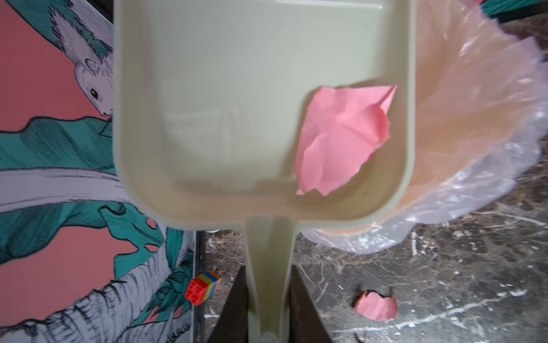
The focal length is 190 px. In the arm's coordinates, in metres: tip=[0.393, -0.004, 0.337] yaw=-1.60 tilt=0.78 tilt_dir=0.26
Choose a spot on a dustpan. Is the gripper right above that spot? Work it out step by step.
Dustpan: pixel (223, 67)
Going straight down, the gripper lands at: (266, 277)
Error right in the image ≈ -0.015 m
Error up in the image ≈ 0.095 m
Image right, in the arm's axes = (cos(yaw), sin(yaw)) = (cos(-1.60), sin(-1.60)) = (-0.029, -1.000)
Image up, in the arm's axes = (-sin(yaw), cos(yaw)) = (1.000, -0.029)
Move = error right × image right + error up × image up = -0.015 × (-0.029, -1.000) + 0.095 × (1.000, -0.029) = (0.095, 0.012) m
Goal = tip + move = (0.393, -0.004) + (0.095, 0.012) = (0.488, 0.008) m
Length of the move = √(0.095² + 0.012²) = 0.096 m
Lined up (within 0.02 m)? 0.096 ≥ 0.02, so no
